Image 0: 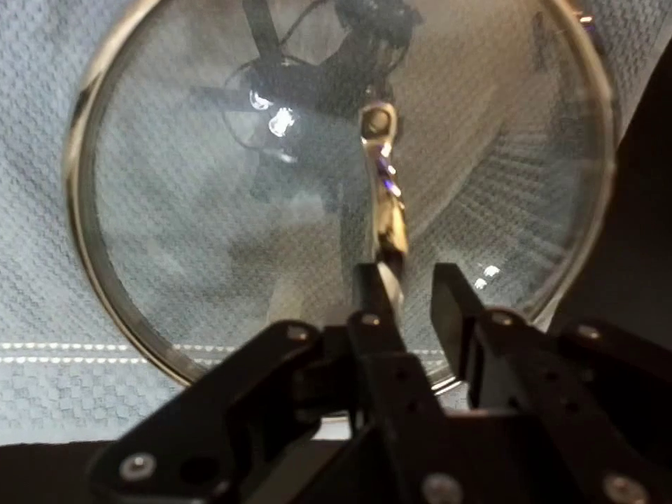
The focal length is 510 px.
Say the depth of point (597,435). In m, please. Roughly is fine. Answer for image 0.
0.08 meters
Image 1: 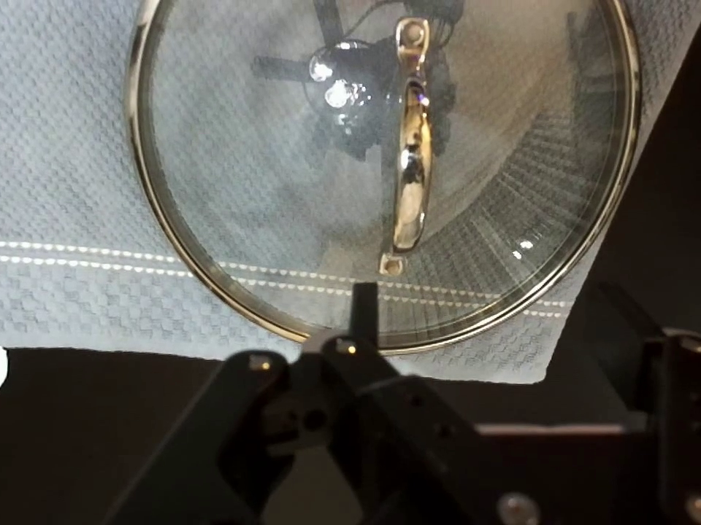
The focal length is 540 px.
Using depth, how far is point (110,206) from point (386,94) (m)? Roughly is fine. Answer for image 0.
0.13 meters
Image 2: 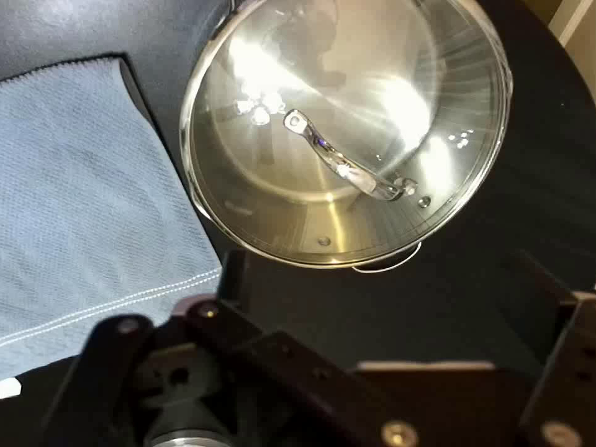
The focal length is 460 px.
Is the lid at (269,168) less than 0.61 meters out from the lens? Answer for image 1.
yes
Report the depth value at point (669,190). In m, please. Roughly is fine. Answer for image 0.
0.28 meters
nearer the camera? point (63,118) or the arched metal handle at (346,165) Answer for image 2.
the arched metal handle at (346,165)
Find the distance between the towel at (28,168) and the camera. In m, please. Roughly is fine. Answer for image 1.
0.27 meters
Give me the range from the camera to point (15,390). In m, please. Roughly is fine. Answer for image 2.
0.62 meters
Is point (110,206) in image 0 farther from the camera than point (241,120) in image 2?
no
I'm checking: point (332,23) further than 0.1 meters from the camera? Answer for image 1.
yes
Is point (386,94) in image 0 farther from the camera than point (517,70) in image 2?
no
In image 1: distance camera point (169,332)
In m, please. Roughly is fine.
0.31 meters
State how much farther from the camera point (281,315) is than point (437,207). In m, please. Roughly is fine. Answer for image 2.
0.18 meters
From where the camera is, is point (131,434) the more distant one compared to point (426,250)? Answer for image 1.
yes
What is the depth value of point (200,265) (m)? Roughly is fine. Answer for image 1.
0.29 meters
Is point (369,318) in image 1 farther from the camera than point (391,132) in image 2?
no
